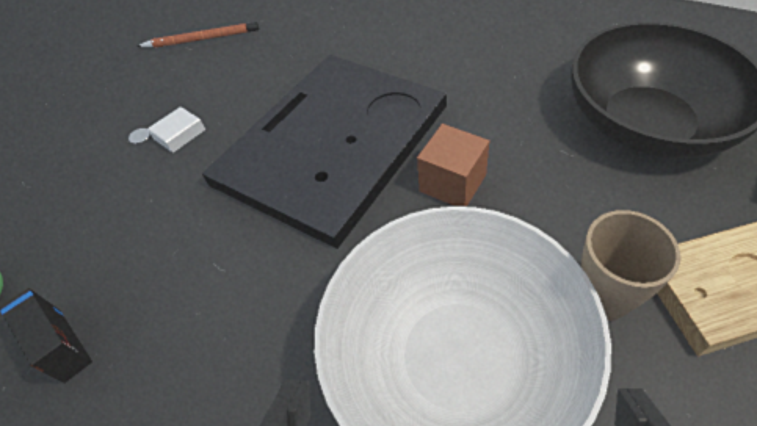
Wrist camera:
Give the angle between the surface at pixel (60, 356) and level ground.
around 89 deg
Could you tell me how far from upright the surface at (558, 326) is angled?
around 40 deg
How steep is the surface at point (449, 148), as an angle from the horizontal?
around 0 deg
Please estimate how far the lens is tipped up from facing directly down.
around 37 deg
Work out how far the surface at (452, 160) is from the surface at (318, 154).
around 125 millimeters
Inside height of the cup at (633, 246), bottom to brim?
around 65 millimeters
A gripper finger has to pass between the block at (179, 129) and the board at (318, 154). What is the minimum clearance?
around 55 millimeters
